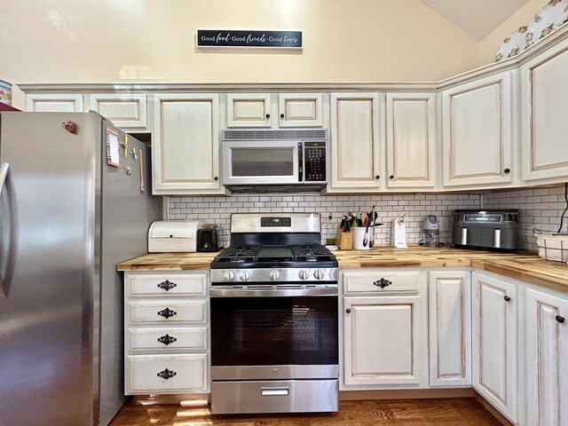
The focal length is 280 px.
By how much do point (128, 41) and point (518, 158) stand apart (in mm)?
3106

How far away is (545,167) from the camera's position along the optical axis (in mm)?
1567

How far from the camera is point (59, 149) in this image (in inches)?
56.7

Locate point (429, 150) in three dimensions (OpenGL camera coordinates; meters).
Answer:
(1.10, 0.47, -2.09)

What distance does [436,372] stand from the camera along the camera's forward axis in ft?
5.66

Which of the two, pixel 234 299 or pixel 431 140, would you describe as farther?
pixel 431 140

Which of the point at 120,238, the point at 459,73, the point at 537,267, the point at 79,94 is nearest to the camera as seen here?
the point at 537,267

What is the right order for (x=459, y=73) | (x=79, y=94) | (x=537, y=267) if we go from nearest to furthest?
(x=537, y=267) → (x=79, y=94) → (x=459, y=73)

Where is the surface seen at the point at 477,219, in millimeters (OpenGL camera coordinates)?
(1434, -49, -2051)

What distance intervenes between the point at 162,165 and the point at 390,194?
186 centimetres

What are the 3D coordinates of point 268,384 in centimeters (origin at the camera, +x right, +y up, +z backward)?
(-9, -104, -167)

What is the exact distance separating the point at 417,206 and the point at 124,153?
2.30 metres

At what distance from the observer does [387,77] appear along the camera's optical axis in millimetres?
2416

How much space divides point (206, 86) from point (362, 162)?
1.30m

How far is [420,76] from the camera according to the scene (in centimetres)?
242

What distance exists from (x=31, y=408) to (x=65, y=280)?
70 cm

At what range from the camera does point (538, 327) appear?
127cm

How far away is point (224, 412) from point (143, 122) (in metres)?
2.03

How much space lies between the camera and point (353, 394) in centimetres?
183

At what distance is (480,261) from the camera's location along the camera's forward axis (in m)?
1.66

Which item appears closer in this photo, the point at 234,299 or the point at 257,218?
the point at 234,299

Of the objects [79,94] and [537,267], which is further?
[79,94]

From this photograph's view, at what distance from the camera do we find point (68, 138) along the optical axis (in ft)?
4.73
